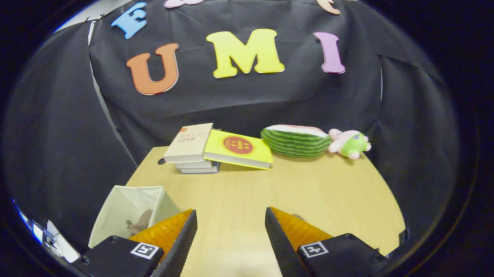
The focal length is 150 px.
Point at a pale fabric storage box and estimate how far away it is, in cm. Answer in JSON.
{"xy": [129, 209], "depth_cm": 38.8}
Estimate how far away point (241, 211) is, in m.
0.446
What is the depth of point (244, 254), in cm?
30.9
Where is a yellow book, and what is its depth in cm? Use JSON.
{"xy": [239, 150], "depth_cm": 59.9}
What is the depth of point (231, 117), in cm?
80.8
